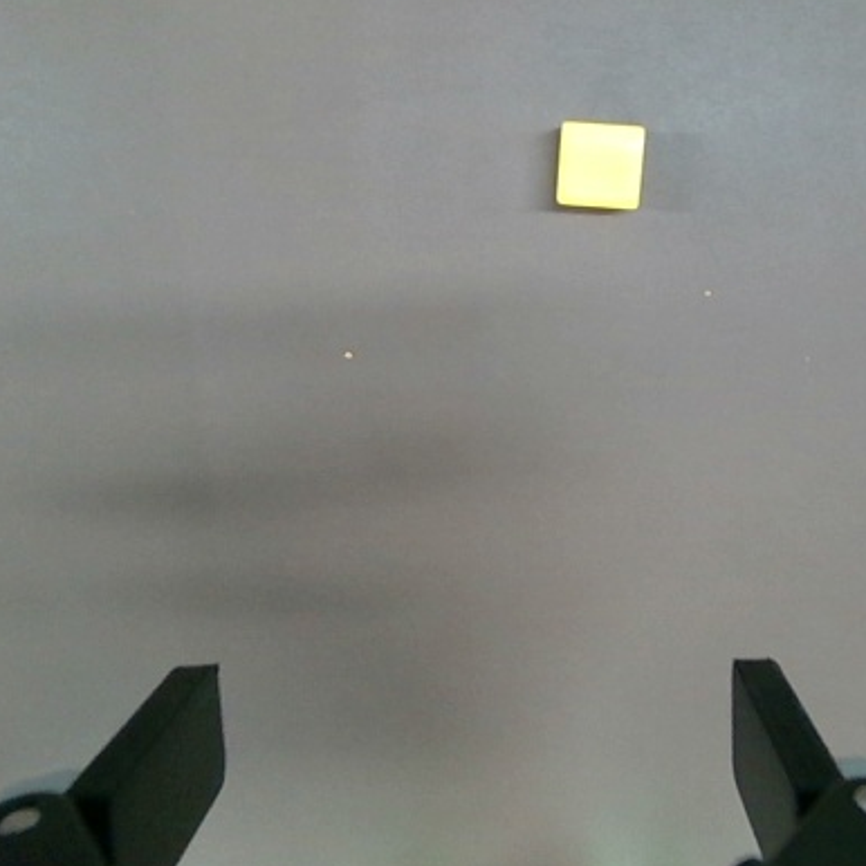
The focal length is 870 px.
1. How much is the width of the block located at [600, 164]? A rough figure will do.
0.05 meters
